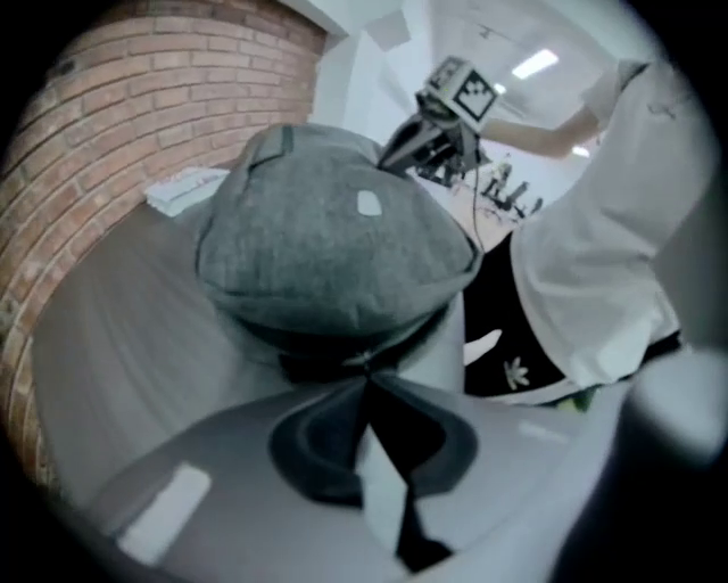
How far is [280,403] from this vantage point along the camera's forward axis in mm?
61

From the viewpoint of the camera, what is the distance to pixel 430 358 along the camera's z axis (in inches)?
6.17

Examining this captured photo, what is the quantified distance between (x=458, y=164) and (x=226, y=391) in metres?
0.393

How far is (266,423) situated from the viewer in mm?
46

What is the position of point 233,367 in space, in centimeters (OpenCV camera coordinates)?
(-11.5, 6.5, 12.1)

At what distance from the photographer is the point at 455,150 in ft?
0.606

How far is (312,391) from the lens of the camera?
77 millimetres

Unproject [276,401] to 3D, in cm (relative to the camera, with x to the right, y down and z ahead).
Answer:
(-3.8, 4.7, 6.2)

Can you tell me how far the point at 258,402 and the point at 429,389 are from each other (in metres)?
0.081

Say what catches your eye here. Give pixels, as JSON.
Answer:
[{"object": "bag", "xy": [331, 233]}]

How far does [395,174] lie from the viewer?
0.213 metres

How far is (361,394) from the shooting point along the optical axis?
97mm

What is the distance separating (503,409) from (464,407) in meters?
0.016

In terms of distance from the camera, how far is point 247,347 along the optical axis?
12.7cm
